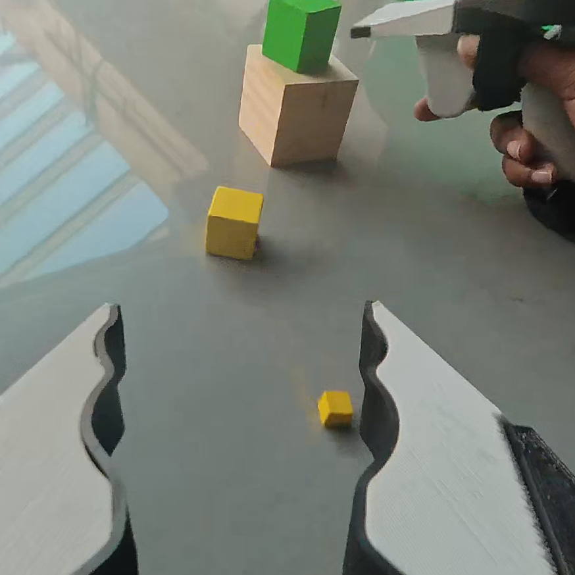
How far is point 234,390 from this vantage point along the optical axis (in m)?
0.22

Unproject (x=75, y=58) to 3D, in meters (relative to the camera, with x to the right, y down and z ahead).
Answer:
(-0.154, -0.159, 0.400)

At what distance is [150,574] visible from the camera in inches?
6.18

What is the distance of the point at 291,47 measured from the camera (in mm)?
319

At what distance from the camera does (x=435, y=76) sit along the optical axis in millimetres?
327

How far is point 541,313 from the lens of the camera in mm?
291

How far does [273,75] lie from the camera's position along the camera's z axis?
32.1 centimetres

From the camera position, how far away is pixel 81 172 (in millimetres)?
305

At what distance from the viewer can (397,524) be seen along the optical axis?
0.07 metres

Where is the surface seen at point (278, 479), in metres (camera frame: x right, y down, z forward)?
(-0.004, 0.074, 0.191)

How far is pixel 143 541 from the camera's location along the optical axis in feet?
0.54
